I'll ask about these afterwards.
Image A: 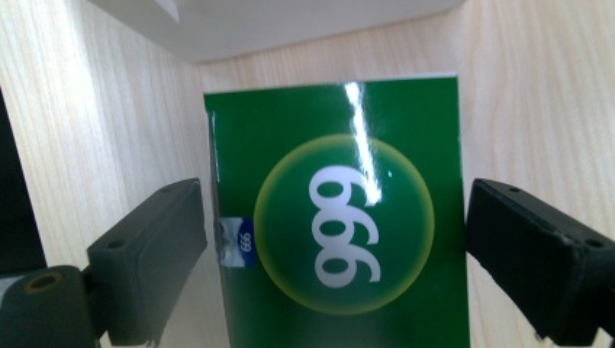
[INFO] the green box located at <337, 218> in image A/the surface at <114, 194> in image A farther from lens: The surface at <114, 194> in image A
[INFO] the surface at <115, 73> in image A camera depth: 17 centimetres
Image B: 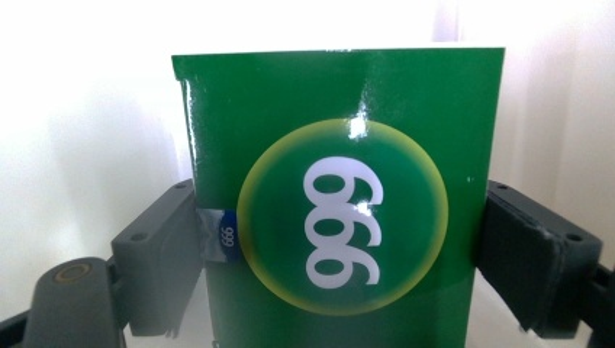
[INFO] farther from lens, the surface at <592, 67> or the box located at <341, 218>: The surface at <592, 67>
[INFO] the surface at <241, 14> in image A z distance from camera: 11 centimetres
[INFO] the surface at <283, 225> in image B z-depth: 8 centimetres
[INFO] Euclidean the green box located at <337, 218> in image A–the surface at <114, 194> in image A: 14 centimetres
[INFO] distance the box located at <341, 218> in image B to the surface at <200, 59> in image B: 5 centimetres
